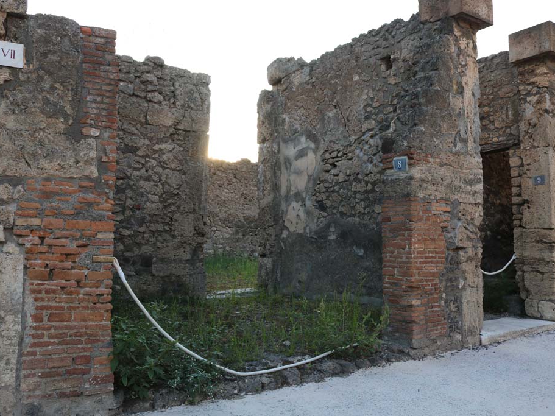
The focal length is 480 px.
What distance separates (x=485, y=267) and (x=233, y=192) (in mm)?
7322

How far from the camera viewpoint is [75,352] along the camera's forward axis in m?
2.90

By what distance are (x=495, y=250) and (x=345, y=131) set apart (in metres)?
4.39

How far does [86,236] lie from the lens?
3.01 m

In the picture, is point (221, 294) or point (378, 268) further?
point (221, 294)

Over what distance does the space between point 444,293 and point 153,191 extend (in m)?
3.47

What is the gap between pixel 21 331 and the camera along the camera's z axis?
9.25 feet

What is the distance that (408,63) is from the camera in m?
5.28

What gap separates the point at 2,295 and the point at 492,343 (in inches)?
185

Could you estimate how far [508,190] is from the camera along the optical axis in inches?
353

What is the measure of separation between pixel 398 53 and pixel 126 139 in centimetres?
329

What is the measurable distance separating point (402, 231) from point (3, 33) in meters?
3.57

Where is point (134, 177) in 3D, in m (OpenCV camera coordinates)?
(-1.71, -0.36, 5.65)

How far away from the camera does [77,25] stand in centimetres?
315

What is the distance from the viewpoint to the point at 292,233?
262 inches

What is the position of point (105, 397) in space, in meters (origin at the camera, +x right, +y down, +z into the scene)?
(-1.07, 1.18, 2.95)

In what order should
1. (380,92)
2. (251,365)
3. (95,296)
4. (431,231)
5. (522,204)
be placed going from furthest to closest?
1. (522,204)
2. (380,92)
3. (431,231)
4. (251,365)
5. (95,296)

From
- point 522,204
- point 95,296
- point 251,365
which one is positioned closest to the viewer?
point 95,296

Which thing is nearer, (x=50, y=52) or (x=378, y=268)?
(x=50, y=52)

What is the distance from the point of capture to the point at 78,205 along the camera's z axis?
3.00m

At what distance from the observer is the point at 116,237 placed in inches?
218

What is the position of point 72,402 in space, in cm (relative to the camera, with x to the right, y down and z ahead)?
(-124, 118, 286)

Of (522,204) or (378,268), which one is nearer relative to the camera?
(378,268)
